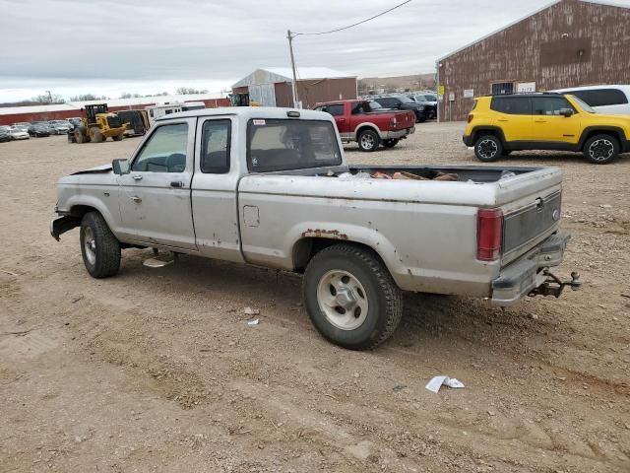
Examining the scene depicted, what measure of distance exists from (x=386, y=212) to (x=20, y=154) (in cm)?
3012

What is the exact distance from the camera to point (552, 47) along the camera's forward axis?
28.8 m

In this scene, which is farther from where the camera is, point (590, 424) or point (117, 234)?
point (117, 234)

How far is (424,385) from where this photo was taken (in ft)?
11.7

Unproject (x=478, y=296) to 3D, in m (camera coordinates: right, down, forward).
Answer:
(1.05, 0.38, 3.38)

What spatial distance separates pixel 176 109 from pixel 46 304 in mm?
30997

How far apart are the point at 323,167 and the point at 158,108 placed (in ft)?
107

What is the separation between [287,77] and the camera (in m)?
47.0

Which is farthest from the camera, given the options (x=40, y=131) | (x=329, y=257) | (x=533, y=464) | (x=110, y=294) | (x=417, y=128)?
(x=40, y=131)

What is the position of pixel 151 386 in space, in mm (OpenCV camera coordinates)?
(-1151, 1055, 3691)

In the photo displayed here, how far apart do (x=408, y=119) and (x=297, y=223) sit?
48.9 ft

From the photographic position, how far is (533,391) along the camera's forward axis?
3436 mm

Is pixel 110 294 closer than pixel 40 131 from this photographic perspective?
Yes

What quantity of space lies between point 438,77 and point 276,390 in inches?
1250

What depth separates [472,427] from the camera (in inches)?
122

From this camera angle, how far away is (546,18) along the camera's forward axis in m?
28.6

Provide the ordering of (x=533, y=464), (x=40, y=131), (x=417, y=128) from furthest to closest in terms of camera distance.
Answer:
(x=40, y=131)
(x=417, y=128)
(x=533, y=464)

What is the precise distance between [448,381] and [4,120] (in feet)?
267

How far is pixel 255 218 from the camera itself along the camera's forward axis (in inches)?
170

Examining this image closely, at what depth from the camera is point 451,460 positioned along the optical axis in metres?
2.80

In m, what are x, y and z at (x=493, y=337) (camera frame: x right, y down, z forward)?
(1.43, 0.81, 4.21)

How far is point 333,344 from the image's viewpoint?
415 centimetres

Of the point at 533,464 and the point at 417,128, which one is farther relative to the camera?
the point at 417,128
